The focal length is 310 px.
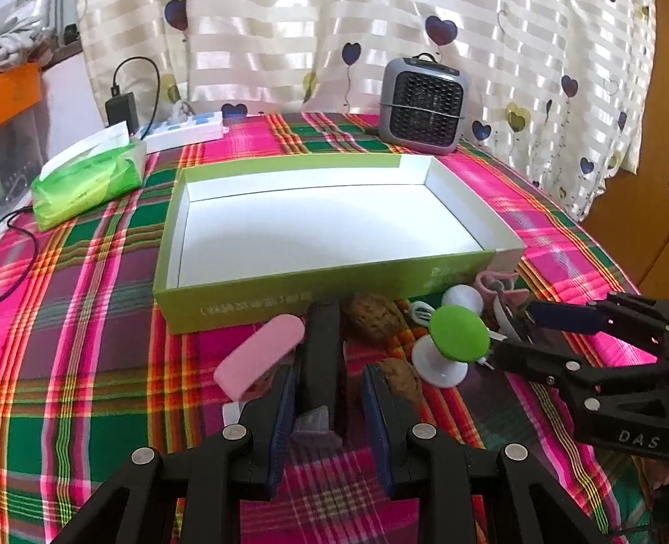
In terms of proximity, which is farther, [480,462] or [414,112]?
[414,112]

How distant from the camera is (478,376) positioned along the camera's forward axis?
0.154 meters

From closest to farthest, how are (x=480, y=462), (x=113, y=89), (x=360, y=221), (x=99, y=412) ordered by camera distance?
(x=480, y=462) < (x=99, y=412) < (x=360, y=221) < (x=113, y=89)

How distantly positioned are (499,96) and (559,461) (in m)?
0.677

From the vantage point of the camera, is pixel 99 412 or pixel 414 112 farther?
pixel 414 112

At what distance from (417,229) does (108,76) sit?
20.51 inches

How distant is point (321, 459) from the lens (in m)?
0.116

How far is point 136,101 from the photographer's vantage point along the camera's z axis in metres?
0.372

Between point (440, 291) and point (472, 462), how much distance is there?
0.460ft

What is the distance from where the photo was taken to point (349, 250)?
22.0 centimetres

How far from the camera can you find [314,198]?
10.45 inches

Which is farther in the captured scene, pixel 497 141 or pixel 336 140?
pixel 497 141

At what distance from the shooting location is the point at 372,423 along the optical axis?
8.8 cm

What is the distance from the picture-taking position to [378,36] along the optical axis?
41.5 cm

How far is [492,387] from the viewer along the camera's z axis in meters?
0.149

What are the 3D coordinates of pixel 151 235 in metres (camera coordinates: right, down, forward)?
(-0.149, -0.032, 0.216)

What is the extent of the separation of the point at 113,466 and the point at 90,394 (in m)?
0.044

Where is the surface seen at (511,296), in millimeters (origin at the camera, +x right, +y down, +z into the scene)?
(122, 15, 184)

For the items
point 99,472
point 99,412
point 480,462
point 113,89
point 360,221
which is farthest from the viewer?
point 113,89

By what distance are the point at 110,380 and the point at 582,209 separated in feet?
3.626

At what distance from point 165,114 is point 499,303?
0.533 m

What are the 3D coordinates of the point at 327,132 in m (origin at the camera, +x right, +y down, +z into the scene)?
(-0.009, -0.204, 0.414)

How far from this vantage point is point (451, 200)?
274mm
